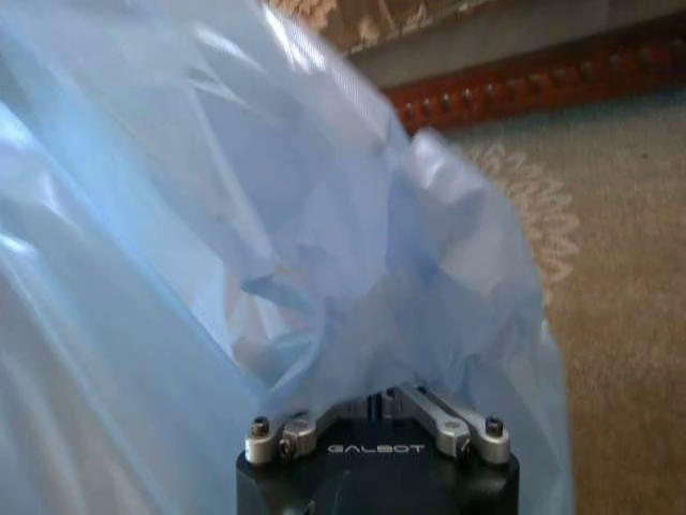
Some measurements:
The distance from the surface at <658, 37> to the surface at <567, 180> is 7.8 in.
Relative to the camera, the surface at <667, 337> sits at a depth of 17.2 in.
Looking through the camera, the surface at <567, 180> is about 25.1 in away.
